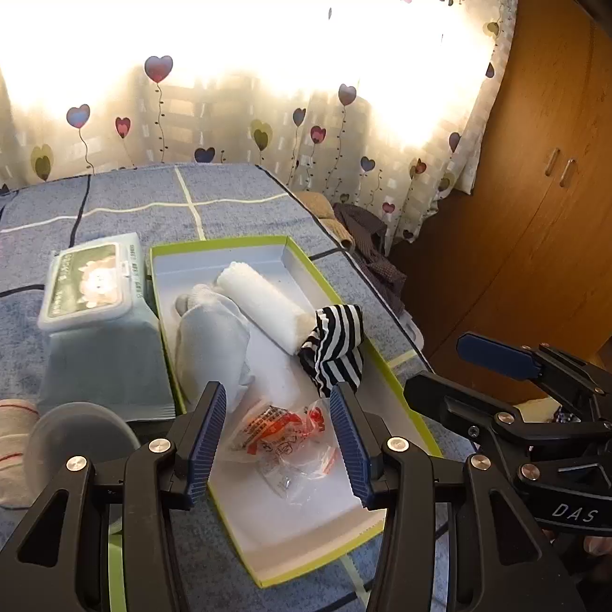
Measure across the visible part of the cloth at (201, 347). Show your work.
True size ~ 4.9 cm
Edge pixels: (175, 347), (246, 349)
Size in the image = sqrt((246 - 175)**2 + (349 - 347)**2) = 71 px
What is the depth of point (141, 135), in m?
0.476
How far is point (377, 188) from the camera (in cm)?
79.4
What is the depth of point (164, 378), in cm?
16.0
